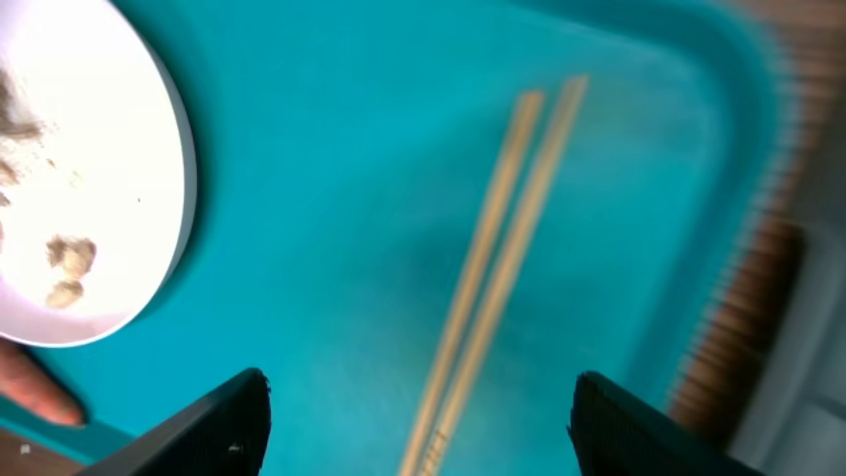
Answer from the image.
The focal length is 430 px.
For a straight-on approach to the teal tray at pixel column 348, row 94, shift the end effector 3.2 cm to the left and 5.0 cm up.
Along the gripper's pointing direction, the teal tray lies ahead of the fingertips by 12.5 cm.
